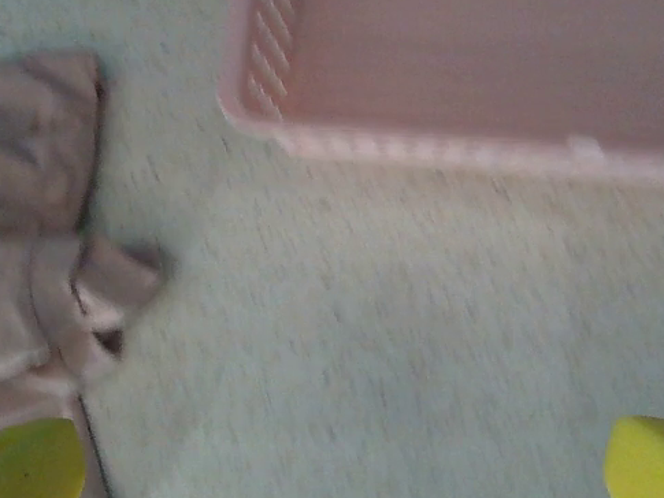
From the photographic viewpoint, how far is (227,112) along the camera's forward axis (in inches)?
9.12

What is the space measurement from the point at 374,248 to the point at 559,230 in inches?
4.00

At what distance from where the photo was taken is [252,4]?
23.7 cm

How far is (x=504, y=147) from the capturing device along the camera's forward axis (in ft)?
0.721

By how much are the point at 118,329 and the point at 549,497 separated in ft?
0.843

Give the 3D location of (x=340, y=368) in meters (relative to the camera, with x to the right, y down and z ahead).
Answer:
(0.005, 0.067, 0.300)

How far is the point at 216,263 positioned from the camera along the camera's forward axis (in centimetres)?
31.2

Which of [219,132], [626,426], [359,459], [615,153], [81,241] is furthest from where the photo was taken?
[219,132]

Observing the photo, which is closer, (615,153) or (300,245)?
(615,153)

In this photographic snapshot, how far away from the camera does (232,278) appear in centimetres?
31.0

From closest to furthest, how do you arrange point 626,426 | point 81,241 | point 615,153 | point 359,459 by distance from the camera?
1. point 626,426
2. point 615,153
3. point 81,241
4. point 359,459

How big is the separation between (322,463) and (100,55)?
0.278 metres

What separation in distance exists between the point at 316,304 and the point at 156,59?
0.178 m

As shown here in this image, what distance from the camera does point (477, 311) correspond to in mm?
294

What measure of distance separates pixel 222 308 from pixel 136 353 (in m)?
0.058

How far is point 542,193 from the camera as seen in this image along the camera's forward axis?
0.294 m

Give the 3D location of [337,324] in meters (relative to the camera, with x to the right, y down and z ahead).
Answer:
(0.003, 0.043, 0.302)

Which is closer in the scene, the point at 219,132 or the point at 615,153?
the point at 615,153

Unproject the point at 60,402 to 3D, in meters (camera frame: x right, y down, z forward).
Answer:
(-0.155, 0.088, 0.306)

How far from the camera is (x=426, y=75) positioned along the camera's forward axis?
306mm

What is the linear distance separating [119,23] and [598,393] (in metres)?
0.352

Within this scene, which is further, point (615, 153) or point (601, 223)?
point (601, 223)

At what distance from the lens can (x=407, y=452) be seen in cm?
29.3
